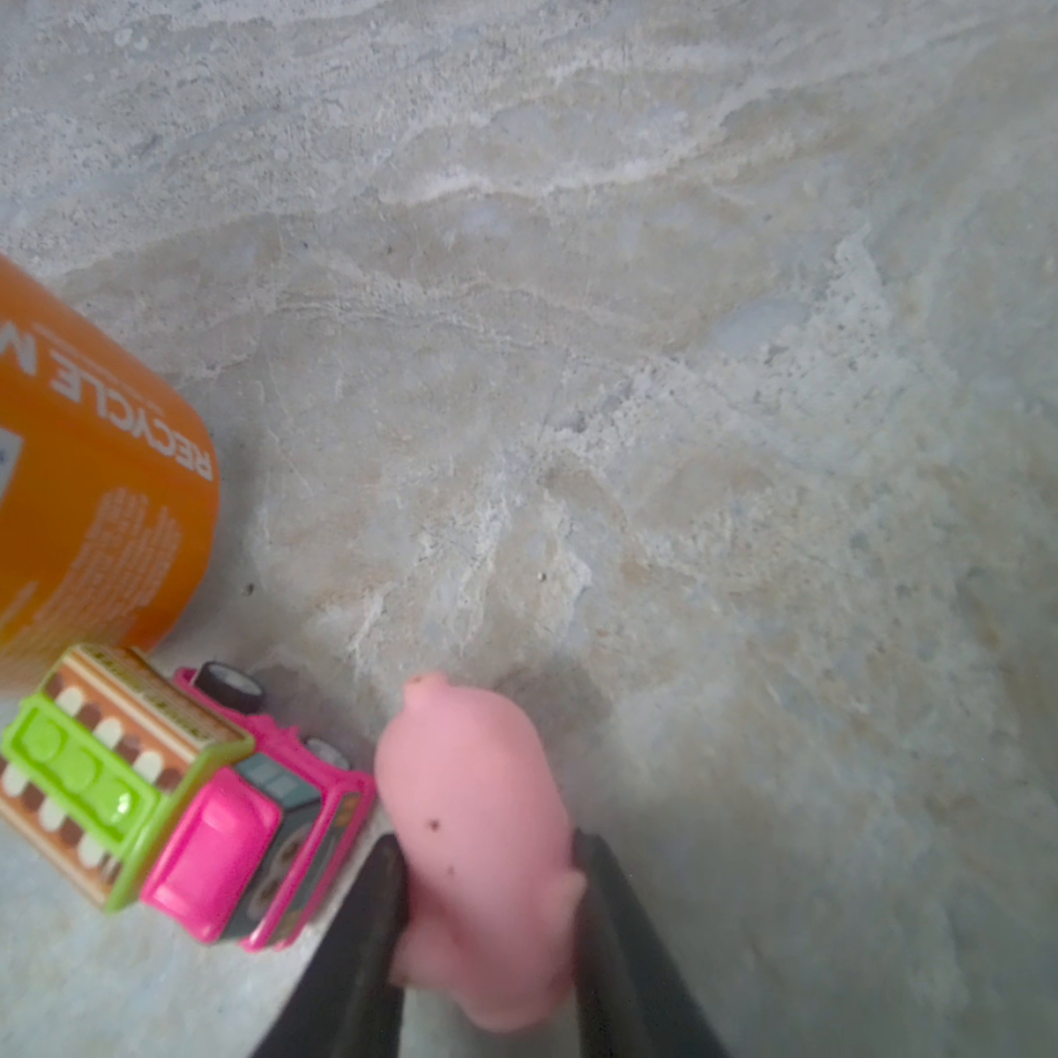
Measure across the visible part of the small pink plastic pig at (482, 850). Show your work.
Real size ≈ 2.4 cm
Edge pixels: (404, 857), (570, 844)
Apparent size = √((570 − 404)² + (857 − 844)²) = 167 px
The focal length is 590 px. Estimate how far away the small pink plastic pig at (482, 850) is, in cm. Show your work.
Depth = focal length × real size / apparent size = 590 × 2.4 / 167 = 8.5 cm
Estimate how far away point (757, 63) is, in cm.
14.0
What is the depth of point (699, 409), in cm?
12.1
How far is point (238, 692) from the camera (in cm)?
11.1
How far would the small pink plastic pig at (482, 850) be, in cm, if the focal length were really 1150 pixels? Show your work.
Depth = focal length × real size / apparent size = 1150 × 2.4 / 167 = 16.5 cm
